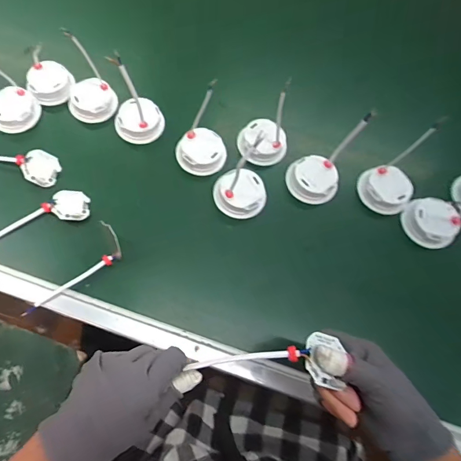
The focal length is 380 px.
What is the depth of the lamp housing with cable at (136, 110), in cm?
51.5
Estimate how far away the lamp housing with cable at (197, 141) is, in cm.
49.5
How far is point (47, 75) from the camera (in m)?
0.535
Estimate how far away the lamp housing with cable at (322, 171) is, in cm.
49.8
